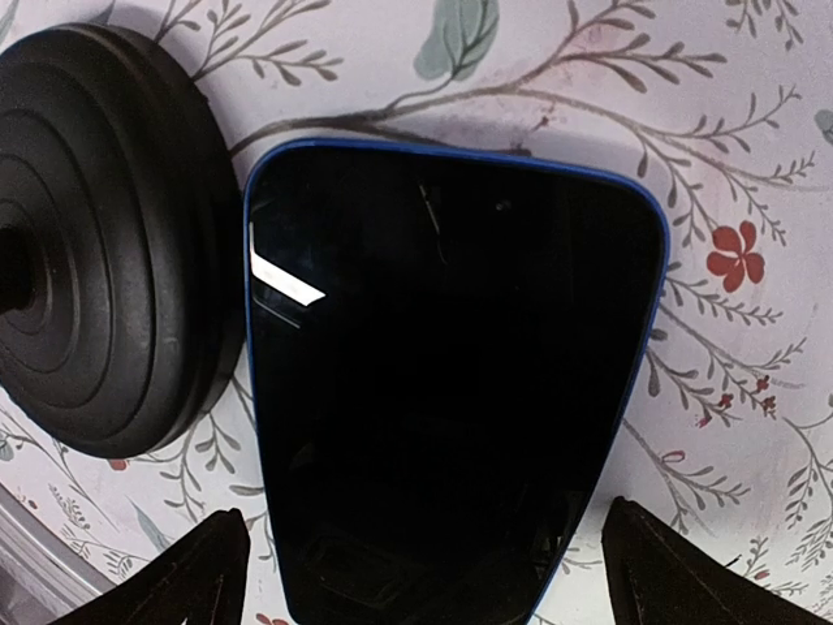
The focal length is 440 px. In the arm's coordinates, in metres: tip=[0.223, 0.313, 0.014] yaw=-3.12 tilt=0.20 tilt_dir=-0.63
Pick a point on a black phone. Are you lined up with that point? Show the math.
Black phone: at (452, 302)
Where the gripper would land: (423, 537)
Gap right in the image ≈ 0.006 m
Gap up in the image ≈ 0.057 m
Image right, in the arm's axes = (cos(yaw), sin(yaw)) = (cos(-3.12), sin(-3.12)) = (-1.000, -0.022)
Image up, in the arm's axes = (-sin(yaw), cos(yaw)) = (0.022, -1.000)
Move = gap right × image right + gap up × image up = 0.006 × (-1.000, -0.022) + 0.057 × (0.022, -1.000) = (-0.005, -0.057) m
Goal = tip + move = (0.223, 0.313) + (-0.005, -0.057) = (0.218, 0.256) m
Length of the move = √((-0.005)² + (-0.057)²) = 0.057 m
Lined up (within 0.02 m)? 0.057 ≥ 0.02, so no
